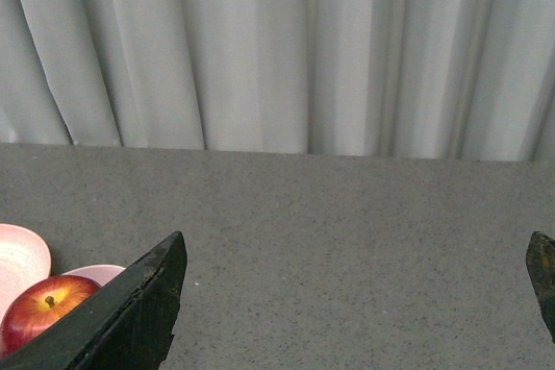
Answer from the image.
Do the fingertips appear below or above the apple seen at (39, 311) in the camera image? Above.
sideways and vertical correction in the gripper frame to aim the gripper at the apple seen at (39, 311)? 22.0 cm left / 19.6 cm down.
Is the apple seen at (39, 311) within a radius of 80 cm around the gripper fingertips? Yes.
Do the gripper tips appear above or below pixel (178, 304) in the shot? Above.
